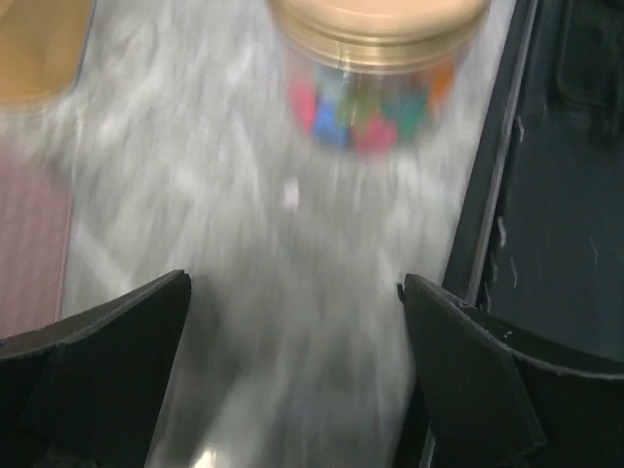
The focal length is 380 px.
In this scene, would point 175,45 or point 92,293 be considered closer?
point 92,293

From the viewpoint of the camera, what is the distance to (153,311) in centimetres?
11.5

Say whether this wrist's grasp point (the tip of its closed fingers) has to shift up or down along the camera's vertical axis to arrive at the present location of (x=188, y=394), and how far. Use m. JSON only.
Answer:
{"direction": "down", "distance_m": 0.041}

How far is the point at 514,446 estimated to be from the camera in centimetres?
7.0

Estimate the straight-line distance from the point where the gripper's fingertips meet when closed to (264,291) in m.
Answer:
0.015

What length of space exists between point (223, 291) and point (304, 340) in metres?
0.039

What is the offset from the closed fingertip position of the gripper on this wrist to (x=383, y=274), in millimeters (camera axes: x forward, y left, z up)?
(9, -36, 2)

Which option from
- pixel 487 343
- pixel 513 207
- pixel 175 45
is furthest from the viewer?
pixel 175 45

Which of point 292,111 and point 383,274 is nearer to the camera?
point 383,274

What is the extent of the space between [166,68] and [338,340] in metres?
0.173

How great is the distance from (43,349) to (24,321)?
3.86 inches

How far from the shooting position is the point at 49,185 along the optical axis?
179 millimetres

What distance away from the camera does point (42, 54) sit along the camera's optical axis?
185 millimetres

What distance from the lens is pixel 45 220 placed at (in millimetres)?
167

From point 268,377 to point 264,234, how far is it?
0.059 m

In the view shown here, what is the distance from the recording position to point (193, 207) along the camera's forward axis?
0.173m

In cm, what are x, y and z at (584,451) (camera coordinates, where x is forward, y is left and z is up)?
(5.6, -4.1, -3.2)

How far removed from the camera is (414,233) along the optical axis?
6.52 inches

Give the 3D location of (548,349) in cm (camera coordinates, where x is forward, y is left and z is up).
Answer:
(7.8, -4.9, -2.3)

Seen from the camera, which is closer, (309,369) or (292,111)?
(309,369)

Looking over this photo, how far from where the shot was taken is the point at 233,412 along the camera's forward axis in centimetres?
13.8

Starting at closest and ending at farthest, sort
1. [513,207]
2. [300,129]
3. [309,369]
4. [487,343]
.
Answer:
[487,343] < [309,369] < [513,207] < [300,129]

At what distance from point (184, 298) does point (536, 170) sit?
0.165m

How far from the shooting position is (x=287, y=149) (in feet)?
0.608

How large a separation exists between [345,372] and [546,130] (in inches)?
5.92

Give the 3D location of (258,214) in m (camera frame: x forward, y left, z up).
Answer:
(0.171, 0.023, 0.010)

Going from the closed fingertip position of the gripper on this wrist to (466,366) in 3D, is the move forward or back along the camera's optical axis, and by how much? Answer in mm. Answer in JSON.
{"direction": "back", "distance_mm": 59}
